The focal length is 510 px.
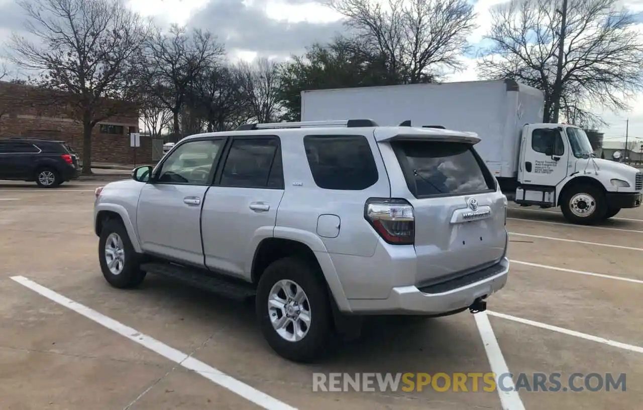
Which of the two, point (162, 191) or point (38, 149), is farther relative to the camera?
point (38, 149)

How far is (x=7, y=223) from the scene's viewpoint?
10438 millimetres

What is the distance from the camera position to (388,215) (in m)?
3.46

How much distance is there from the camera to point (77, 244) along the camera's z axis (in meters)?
8.46

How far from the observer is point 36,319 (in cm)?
489

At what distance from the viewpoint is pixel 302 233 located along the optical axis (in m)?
3.82

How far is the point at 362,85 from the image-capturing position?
3344cm

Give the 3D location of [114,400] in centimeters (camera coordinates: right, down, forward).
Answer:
(-139, 131, 343)

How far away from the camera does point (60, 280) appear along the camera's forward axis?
626 centimetres

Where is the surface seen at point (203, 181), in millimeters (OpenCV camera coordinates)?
(-1132, -222, 4906)

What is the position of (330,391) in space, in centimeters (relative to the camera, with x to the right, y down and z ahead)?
(7, 132, 361)

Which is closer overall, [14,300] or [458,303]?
[458,303]

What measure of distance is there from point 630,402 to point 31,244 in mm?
8486

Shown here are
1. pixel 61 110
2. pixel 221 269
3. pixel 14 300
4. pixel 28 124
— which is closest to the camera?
pixel 221 269

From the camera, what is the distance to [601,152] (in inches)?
680

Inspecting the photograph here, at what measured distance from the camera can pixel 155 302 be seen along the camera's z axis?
18.0ft

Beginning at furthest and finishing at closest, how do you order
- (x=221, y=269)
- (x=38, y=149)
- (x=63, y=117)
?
1. (x=63, y=117)
2. (x=38, y=149)
3. (x=221, y=269)

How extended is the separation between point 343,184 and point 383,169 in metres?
0.33

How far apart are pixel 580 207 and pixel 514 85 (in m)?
3.31

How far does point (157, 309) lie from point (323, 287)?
90.3 inches

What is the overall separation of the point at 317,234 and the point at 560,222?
1078 centimetres

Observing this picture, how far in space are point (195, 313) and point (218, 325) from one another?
45cm

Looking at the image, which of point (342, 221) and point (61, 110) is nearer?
point (342, 221)
